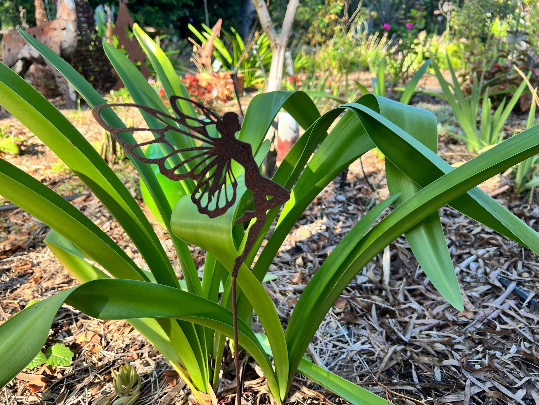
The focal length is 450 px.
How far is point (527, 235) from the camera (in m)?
1.013
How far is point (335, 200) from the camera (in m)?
2.641
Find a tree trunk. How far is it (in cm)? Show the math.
Pixel: (276, 68)
Opposite edges: (272, 90), (279, 45)
Size in the image = √((279 − 272)² + (90 − 45)²) = 46 px
Actual size ≈ 24.1 cm
Depth = focal length × actual size ÷ size in the image = 450 × 24.1 ÷ 46 = 235.8 cm
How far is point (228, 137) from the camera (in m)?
0.917
